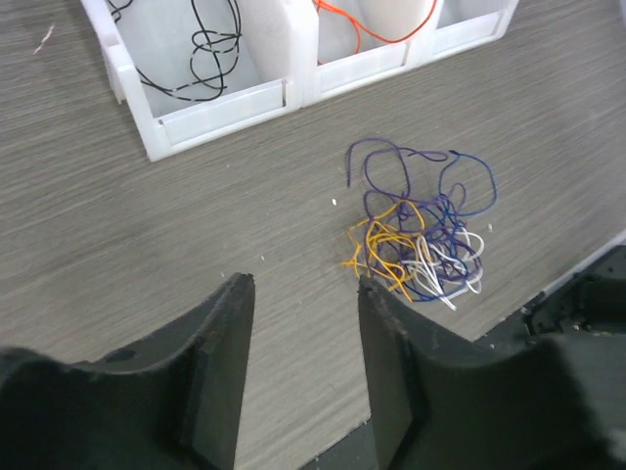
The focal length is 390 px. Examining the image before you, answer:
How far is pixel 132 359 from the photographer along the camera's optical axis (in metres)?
0.069

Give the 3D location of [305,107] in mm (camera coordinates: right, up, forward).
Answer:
(-7, 112, 331)

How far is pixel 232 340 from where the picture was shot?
4.20 inches

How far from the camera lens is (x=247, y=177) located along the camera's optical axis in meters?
0.309

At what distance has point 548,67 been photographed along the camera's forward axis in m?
0.456

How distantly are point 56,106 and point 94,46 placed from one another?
5.1cm

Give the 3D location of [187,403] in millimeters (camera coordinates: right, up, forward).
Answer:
(-23, -30, 69)

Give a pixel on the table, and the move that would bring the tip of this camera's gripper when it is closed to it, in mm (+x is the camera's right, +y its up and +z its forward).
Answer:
(147, 226), offset (-118, 26, 130)

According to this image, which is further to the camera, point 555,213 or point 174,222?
point 555,213

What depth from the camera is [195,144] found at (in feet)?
0.866

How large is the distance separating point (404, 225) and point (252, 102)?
18.2cm

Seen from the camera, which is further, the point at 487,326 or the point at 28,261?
the point at 487,326

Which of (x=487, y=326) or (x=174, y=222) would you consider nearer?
(x=174, y=222)

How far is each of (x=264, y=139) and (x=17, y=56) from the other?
174 mm

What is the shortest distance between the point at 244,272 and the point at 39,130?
171 mm

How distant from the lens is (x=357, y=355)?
342 millimetres

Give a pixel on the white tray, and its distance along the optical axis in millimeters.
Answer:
(221, 108), 259 millimeters

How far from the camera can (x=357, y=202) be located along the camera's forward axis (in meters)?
0.348

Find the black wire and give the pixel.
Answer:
[210, 48]

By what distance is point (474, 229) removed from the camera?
0.401m
